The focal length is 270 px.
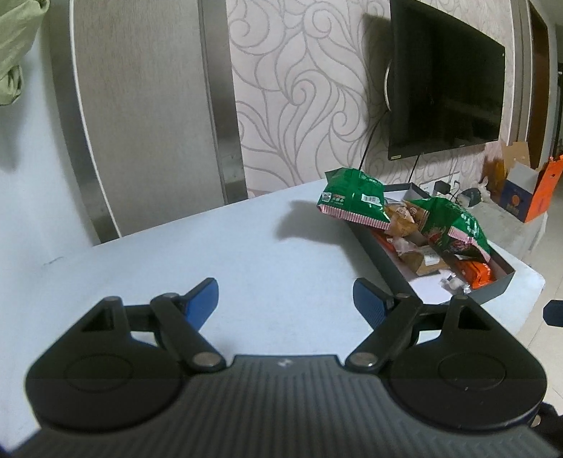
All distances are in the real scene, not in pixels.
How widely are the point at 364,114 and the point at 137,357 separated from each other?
0.817 m

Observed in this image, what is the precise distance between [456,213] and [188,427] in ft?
1.165

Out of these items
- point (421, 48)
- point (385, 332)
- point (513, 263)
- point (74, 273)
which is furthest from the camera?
point (421, 48)

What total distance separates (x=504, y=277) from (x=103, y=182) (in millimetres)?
724

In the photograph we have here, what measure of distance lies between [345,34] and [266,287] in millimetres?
678

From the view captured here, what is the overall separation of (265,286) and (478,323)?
0.295 m

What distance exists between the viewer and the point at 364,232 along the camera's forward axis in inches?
15.03

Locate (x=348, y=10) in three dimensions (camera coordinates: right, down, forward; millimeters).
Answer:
(183, -602, 537)

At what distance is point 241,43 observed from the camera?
1.629 ft

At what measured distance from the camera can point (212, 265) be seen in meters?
0.385

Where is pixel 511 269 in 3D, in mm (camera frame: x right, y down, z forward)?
(311, 59, 258)

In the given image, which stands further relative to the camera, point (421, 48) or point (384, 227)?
point (421, 48)

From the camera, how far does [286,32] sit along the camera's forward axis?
20.47 inches

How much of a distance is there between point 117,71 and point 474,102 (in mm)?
1231

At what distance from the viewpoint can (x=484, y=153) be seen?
1.146m

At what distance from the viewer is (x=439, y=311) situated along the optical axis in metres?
0.081

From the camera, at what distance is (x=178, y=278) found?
1.187 feet

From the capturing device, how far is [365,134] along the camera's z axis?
29.89 inches

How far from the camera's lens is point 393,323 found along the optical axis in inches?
3.06

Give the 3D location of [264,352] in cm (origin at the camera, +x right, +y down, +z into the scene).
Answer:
(-1.8, 12.9, 25.8)

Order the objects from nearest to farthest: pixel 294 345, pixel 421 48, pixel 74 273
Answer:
pixel 294 345 < pixel 74 273 < pixel 421 48

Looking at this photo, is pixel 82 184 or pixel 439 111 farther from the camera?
pixel 439 111

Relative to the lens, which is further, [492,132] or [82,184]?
[492,132]
